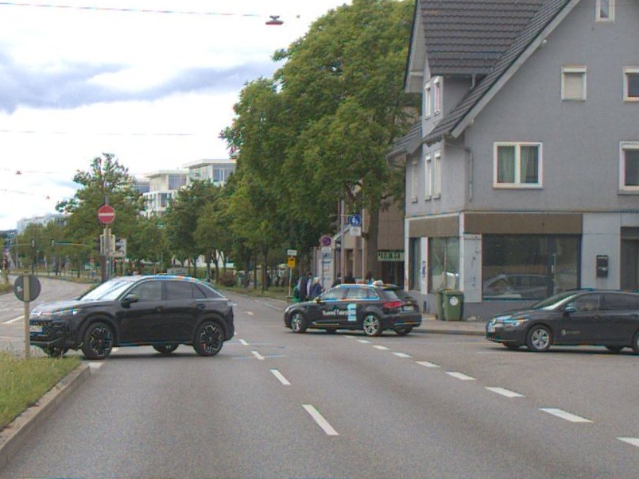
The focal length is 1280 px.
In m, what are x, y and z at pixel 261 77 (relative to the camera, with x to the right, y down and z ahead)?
(-2.78, -7.36, 61.50)

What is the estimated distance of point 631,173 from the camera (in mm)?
45192

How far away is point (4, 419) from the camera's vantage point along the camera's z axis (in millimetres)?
11339

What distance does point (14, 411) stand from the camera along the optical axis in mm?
12278

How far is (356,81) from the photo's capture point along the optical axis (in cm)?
6047

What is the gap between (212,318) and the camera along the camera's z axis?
26.0m

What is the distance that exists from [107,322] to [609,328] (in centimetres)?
1274

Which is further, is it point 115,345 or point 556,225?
point 556,225

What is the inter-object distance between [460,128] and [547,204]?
400 cm

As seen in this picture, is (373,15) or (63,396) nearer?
(63,396)

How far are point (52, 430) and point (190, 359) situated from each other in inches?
475

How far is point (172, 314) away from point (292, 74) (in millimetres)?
38070

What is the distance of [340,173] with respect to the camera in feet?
194

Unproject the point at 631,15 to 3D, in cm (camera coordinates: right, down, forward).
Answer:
(1064, -729, 4507)

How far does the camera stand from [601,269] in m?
44.7

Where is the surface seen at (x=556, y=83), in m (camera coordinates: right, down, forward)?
(8.06, -5.07, 44.77)

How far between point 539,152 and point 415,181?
9.87m

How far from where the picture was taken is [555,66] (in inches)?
1762

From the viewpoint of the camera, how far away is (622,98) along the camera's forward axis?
4500 centimetres

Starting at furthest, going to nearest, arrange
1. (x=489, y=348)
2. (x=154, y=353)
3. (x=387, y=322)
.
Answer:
(x=387, y=322) → (x=489, y=348) → (x=154, y=353)

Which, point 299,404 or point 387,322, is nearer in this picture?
point 299,404

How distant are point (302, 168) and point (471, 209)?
17.9 m

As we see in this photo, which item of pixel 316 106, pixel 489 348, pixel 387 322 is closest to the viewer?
pixel 489 348
